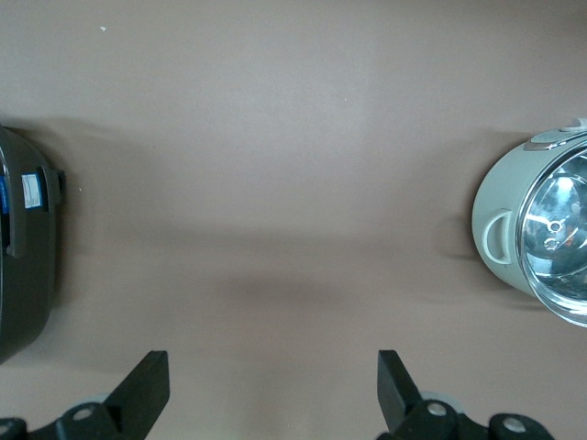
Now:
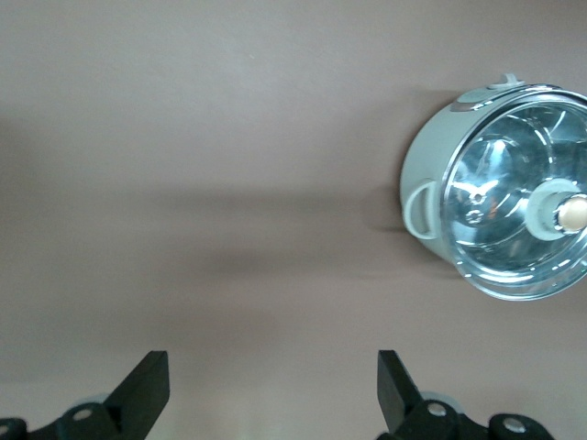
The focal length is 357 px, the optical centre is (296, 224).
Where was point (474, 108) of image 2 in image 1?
[549, 148]
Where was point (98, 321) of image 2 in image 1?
[190, 323]
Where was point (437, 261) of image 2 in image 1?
[507, 290]
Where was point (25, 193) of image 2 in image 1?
[146, 207]
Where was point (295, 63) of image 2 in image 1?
[382, 106]
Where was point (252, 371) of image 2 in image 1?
[322, 384]
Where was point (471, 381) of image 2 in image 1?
[540, 419]
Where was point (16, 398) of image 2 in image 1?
[113, 387]
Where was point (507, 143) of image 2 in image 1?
[576, 181]
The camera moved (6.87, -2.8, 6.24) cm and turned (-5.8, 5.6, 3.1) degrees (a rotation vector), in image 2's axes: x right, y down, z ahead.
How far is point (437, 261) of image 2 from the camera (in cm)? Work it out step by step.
In image 1: (507, 290)
Lens distortion: small
With the camera's turn undone = (507, 290) rotated by (5.8, -5.6, -3.1) degrees = (462, 241)
Disparity in x = 462 − 437 = 25 px
Pixels from centre = 462 − 296 = 166 px
Depth = (focal length × move right − pixels from centre × move ahead) / disparity = (357 × 6.87 − 166 × 6.24) / 25 = (2452.59 − 1035.84) / 25 = 1416.75 / 25 = 56.7 cm
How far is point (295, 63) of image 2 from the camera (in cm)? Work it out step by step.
In image 1: (382, 106)
Lens distortion: small
With the camera's turn undone = (382, 106) rotated by (5.8, -5.6, -3.1) degrees = (341, 63)
Disparity in x = 341 − 295 = 46 px
Pixels from centre = 341 − 296 = 45 px
Depth = (focal length × move right − pixels from centre × move ahead) / disparity = (357 × 6.87 − 45 × 6.24) / 46 = (2452.59 − 280.8) / 46 = 2171.79 / 46 = 47.2 cm
